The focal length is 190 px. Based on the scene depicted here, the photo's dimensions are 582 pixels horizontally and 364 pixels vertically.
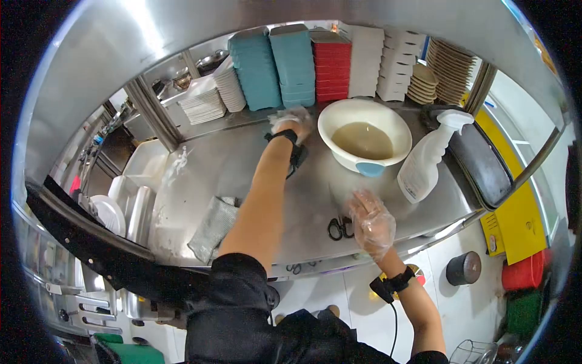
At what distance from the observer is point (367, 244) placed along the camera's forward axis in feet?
1.160

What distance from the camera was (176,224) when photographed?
0.448 m

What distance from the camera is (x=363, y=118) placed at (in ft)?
1.677

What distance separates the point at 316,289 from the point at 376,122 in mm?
1206

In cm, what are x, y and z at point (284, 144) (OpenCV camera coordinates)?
(-2.2, -8.4, 35.8)

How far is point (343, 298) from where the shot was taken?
1.166 metres

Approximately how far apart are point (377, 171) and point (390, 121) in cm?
23.4

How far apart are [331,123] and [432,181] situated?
0.329 m

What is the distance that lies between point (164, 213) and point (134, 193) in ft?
1.735

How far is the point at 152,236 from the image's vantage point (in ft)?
1.411

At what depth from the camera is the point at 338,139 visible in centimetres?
51.8

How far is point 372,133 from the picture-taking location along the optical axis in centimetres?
49.8

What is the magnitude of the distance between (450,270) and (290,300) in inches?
55.07

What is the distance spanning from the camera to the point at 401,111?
25.77 inches

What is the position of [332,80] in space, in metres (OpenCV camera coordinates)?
(0.131, -0.383, 0.577)

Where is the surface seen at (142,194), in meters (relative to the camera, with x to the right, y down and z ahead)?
(-0.696, 0.029, 0.630)

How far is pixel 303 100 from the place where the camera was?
63.4 cm
